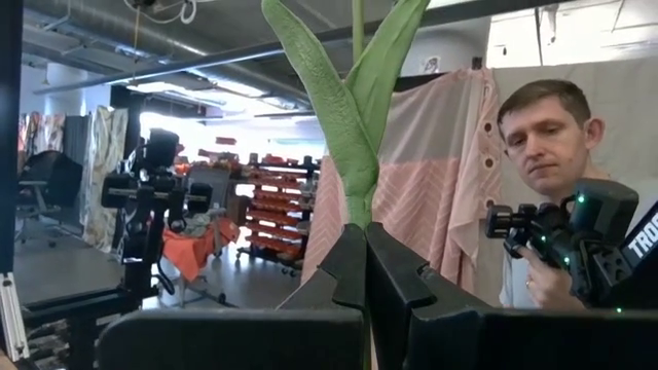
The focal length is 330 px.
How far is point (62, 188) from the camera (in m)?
3.72
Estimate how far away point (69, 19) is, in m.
3.56
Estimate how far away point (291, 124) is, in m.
5.04
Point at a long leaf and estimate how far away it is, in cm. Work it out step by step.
Pixel: (373, 75)
Edges: (358, 60), (399, 74)
Span in pixels = √((399 - 358)² + (74 - 60)²) = 43 px
Real span ≈ 1.5 cm
Depth = focal length × real span / span in pixels = 330 × 1.5 / 43 = 11.5 cm
